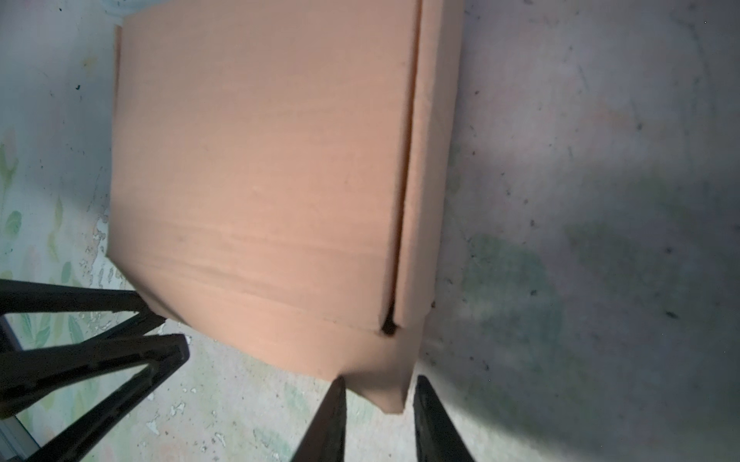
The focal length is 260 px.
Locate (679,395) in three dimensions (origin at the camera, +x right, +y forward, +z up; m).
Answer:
(0.095, 0.082, -0.045)

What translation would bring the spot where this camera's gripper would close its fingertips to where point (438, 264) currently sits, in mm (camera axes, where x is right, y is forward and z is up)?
(27, 15, 42)

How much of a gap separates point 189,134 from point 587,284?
0.521ft

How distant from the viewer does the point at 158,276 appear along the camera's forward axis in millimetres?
115

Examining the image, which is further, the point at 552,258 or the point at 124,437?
the point at 124,437

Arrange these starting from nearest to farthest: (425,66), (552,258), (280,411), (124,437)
1. (425,66)
2. (552,258)
3. (280,411)
4. (124,437)

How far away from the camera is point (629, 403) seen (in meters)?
0.086

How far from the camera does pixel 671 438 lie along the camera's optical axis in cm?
8.2

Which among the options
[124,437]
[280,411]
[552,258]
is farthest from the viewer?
[124,437]

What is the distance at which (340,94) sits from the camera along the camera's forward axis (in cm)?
7.8

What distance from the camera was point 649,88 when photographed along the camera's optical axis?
3.24 inches

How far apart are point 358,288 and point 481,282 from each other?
54 mm

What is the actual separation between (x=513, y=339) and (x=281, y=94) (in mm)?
117

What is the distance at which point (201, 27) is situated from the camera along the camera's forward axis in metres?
0.102

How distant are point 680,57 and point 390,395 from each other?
136 mm

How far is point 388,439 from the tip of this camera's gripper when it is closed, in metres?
0.044

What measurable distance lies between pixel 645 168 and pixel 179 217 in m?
0.170

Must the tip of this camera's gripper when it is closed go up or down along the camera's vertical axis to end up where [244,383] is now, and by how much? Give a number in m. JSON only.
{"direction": "down", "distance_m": 0.030}

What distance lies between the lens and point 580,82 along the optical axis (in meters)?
0.089

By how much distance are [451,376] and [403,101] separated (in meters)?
0.099

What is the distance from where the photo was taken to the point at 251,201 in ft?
0.303

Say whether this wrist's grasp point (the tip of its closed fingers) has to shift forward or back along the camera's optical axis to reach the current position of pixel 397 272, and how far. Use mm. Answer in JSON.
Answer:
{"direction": "back", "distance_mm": 20}

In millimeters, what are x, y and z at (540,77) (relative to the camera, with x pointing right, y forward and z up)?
(59, 93, 55)

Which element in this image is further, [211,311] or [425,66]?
[211,311]

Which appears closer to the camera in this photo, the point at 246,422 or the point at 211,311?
the point at 211,311

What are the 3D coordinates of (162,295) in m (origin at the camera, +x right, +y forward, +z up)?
(-0.101, 0.122, -0.023)

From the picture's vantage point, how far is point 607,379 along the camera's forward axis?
0.089 metres
